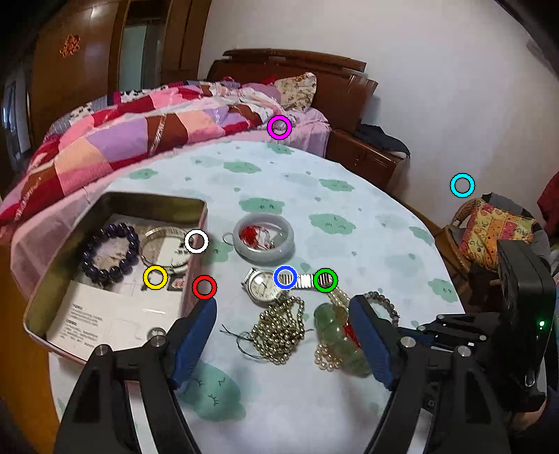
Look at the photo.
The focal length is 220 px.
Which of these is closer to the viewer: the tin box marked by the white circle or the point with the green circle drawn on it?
tin box marked by the white circle
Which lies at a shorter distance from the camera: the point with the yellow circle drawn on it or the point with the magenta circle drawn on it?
point with the yellow circle drawn on it
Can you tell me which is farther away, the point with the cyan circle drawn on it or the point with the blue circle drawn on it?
point with the cyan circle drawn on it
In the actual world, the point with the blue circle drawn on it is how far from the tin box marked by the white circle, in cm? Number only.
10.0
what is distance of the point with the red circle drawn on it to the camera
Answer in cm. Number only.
20.2
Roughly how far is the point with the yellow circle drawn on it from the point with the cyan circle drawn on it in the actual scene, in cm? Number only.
189.6
